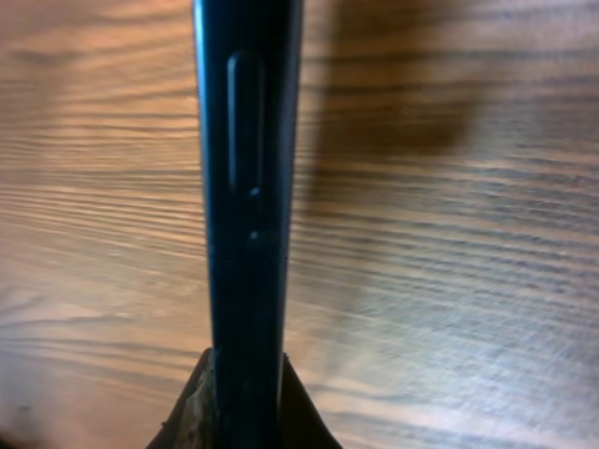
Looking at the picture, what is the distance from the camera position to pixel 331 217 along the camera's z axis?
0.156m

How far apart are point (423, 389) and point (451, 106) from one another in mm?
106

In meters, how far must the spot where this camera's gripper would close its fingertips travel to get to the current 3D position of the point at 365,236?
0.074

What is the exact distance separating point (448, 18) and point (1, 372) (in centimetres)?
44.1

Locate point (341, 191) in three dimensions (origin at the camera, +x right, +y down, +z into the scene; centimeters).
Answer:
(1.5, -1.2, 15.1)

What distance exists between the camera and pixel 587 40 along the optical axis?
11.0cm

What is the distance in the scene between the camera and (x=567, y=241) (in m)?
0.126

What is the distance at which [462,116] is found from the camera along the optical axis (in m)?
0.128

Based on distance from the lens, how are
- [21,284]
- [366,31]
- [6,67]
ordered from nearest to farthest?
1. [366,31]
2. [6,67]
3. [21,284]

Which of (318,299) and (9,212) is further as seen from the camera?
(9,212)

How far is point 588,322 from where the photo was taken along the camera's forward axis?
0.130 m

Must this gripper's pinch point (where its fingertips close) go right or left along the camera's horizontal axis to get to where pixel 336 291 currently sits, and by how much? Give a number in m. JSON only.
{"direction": "right", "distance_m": 0.024}

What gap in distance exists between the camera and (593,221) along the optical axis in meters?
0.122

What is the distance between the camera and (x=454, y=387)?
0.156 meters

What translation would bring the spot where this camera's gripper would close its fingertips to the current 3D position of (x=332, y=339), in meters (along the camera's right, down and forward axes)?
(0.023, 0.014, 0.079)

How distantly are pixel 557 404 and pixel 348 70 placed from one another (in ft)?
0.428

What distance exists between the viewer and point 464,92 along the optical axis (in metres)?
0.125

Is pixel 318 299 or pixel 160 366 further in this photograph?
pixel 160 366

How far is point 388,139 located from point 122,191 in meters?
0.138

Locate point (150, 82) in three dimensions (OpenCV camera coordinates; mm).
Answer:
(-67, -63, 174)

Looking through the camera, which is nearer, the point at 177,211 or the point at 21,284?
the point at 177,211

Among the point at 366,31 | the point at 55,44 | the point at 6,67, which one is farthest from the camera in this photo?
the point at 6,67

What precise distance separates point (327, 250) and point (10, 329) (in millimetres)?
305

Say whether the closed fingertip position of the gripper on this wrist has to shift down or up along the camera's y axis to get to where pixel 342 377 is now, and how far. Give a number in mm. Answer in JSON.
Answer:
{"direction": "down", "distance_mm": 32}

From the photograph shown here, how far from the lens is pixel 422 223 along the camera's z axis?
0.468 feet

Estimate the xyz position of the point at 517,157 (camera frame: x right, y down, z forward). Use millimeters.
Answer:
(63, -20, 125)

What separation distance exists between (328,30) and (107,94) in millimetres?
115
